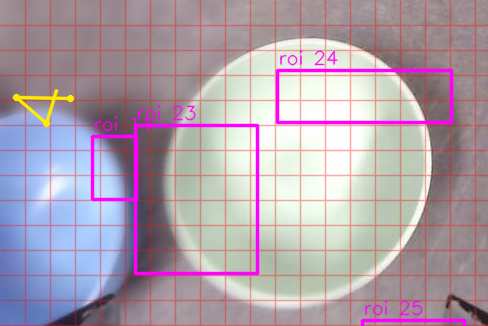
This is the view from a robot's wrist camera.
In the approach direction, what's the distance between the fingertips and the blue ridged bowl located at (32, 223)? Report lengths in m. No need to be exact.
0.19
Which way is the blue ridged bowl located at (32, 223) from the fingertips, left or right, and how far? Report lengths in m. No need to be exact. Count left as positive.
+0.17
